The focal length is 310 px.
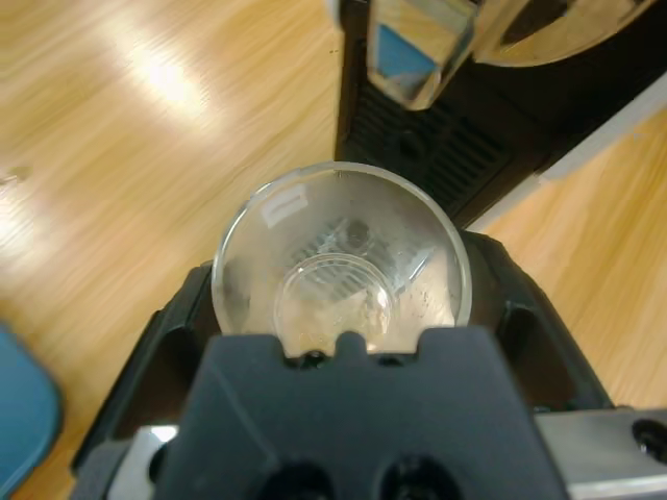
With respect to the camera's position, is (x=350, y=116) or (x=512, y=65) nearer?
(x=512, y=65)

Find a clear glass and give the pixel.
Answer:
(343, 261)

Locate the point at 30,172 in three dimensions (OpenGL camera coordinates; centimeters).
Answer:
(-20.7, 6.5, -20.1)

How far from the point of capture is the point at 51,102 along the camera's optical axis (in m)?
0.216

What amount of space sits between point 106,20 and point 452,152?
11.93 inches

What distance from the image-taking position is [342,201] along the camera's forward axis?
0.349 feet

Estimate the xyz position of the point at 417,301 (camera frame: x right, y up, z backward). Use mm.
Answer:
(26, -11, -103)

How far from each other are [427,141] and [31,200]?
9.72 inches

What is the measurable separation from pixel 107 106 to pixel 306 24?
0.170 meters

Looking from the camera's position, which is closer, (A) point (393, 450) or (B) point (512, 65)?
(A) point (393, 450)

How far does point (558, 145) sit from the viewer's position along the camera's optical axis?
0.093m

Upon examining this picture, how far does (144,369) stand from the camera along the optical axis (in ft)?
0.235

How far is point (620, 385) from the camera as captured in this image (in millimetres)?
205

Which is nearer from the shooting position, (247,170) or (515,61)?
(515,61)

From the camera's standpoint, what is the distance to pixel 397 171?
0.509 ft

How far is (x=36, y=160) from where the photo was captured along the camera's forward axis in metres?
0.203

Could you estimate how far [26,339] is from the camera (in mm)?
176

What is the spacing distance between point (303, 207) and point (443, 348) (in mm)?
70
